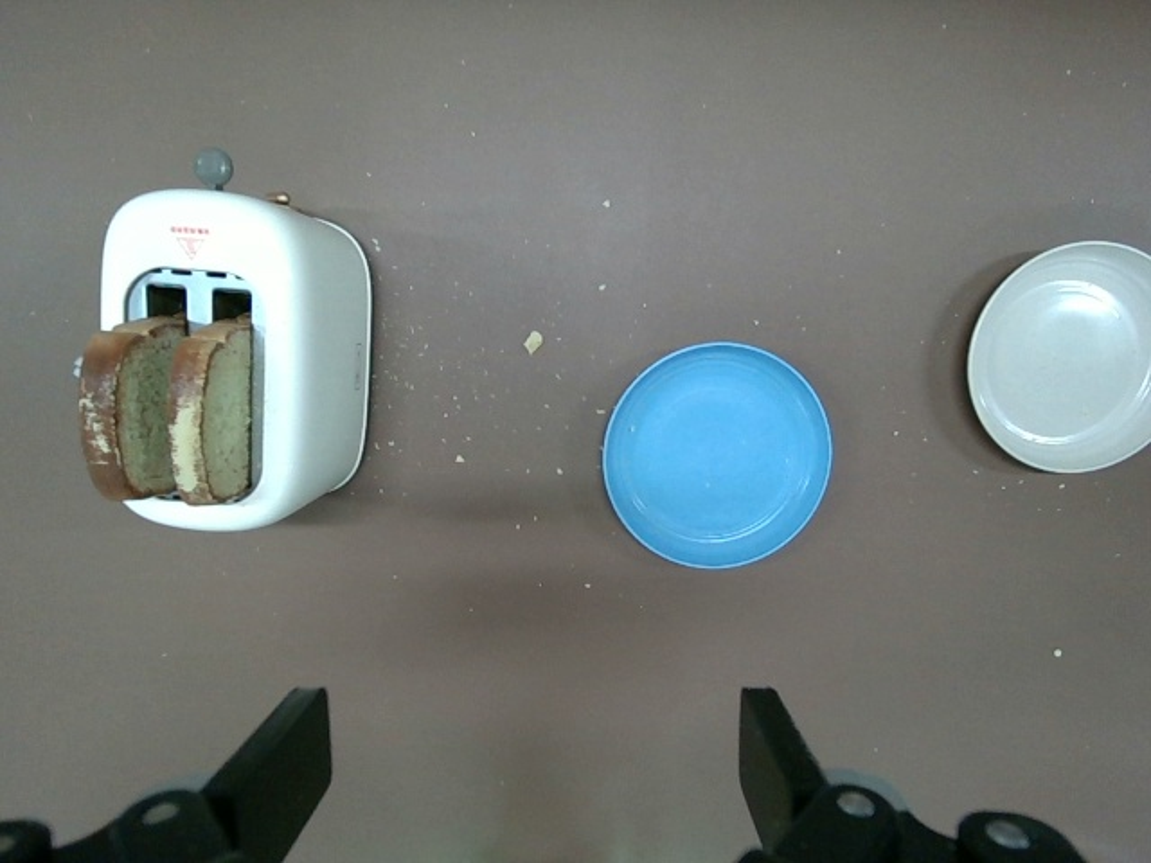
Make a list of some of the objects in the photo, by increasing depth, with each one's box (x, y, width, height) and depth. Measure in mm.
bread slice: [79, 316, 108, 184], 379 mm
bread slice: [169, 315, 83, 190], 386 mm
white toaster: [101, 151, 271, 379], 440 mm
white plate: [968, 243, 183, 230], 606 mm
blue plate: [602, 343, 231, 225], 620 mm

